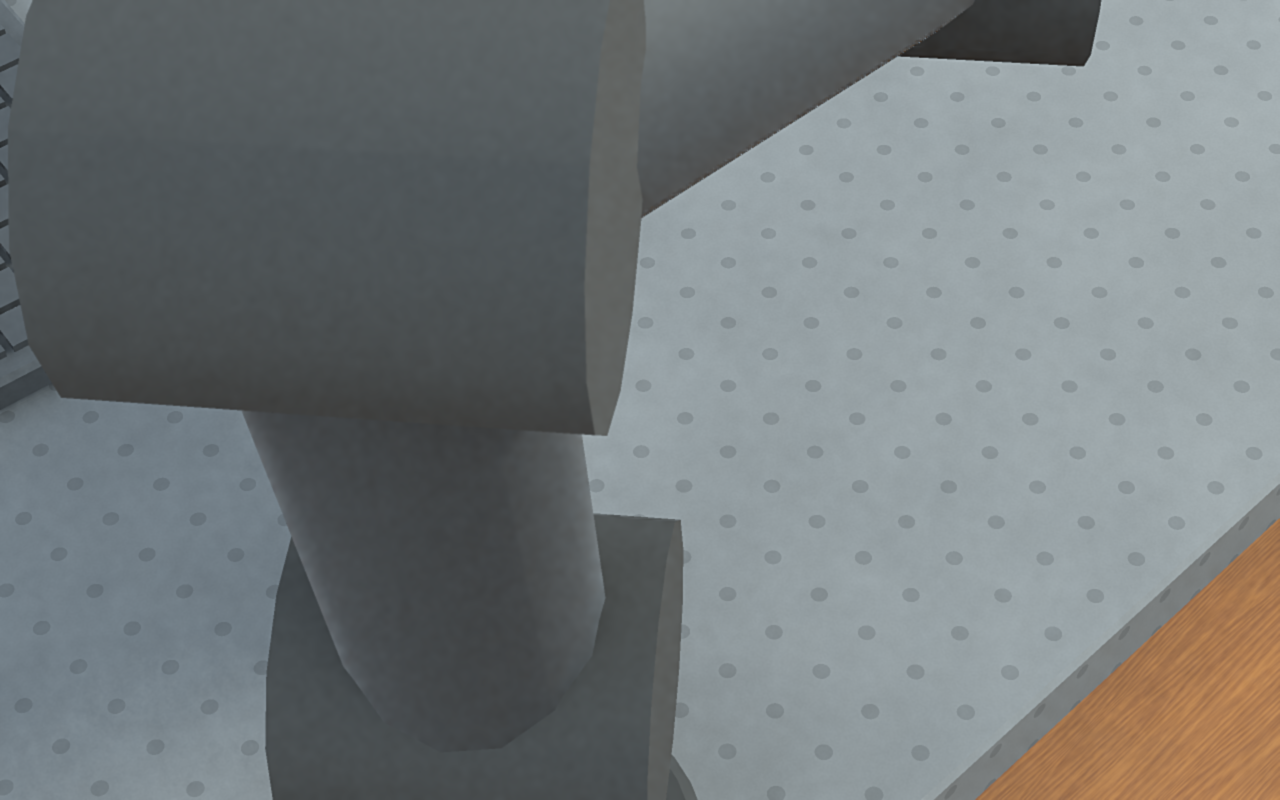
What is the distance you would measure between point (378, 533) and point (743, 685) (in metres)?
0.29

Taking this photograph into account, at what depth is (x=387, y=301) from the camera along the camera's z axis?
1.165 feet

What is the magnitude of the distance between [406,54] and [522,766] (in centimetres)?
22.8

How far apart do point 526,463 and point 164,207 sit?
106mm

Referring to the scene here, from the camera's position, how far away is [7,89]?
34.41 inches

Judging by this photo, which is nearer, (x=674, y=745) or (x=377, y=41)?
(x=377, y=41)

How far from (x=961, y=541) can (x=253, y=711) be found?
231 millimetres

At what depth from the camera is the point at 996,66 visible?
0.89 m

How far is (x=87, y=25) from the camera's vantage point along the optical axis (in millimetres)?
357

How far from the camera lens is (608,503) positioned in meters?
0.76

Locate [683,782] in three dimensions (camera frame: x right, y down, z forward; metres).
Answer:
(0.012, 0.108, 0.653)

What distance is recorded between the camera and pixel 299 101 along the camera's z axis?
1.151ft

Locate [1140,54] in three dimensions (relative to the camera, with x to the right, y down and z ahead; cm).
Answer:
(19.4, -13.4, 89.4)

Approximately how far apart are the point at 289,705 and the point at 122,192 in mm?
210

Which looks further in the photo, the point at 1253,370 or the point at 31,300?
the point at 1253,370

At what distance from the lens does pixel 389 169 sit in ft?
1.14

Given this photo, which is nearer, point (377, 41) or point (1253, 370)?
point (377, 41)

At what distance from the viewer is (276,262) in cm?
35.3

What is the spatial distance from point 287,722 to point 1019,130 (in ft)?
1.43

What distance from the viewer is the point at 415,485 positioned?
421mm

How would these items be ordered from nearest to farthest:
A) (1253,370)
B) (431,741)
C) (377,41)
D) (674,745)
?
(377,41), (431,741), (674,745), (1253,370)

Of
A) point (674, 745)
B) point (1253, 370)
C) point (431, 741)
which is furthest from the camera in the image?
point (1253, 370)

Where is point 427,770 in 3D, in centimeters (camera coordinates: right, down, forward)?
(-4.9, 8.6, 53.8)
